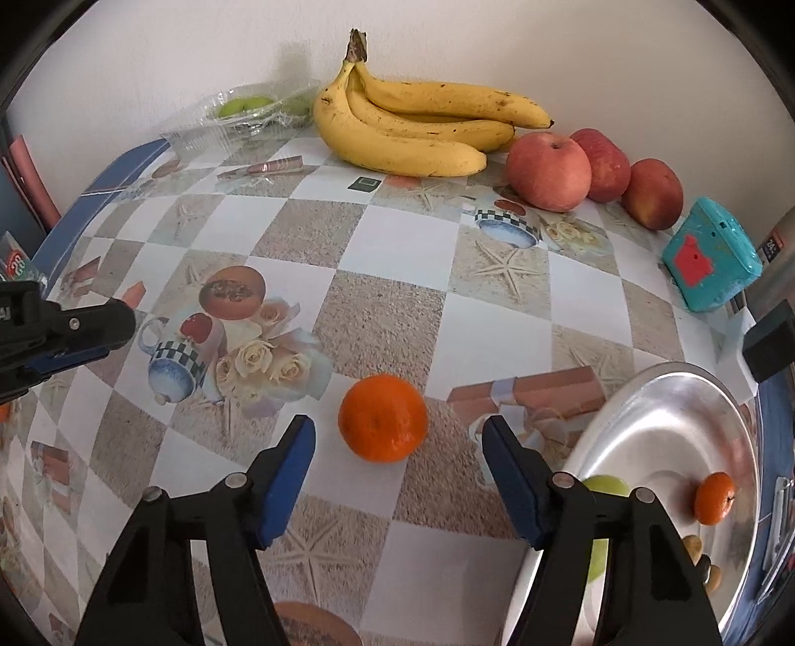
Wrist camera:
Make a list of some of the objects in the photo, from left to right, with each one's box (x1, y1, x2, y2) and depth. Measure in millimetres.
1. clear plastic fruit container: [159, 79, 319, 161]; 208 mm
2. green fruit: [217, 98, 246, 118]; 275 mm
3. green fruit: [244, 96, 274, 111]; 269 mm
4. green fruit: [282, 95, 311, 116]; 240 mm
5. yellow banana: [314, 51, 486, 177]; 210 mm
6. yellow banana: [346, 71, 514, 152]; 214 mm
7. yellow banana: [349, 29, 554, 129]; 207 mm
8. red peach: [505, 132, 591, 212]; 178 mm
9. red peach: [571, 128, 631, 203]; 194 mm
10. green fruit: [583, 475, 631, 583]; 96 mm

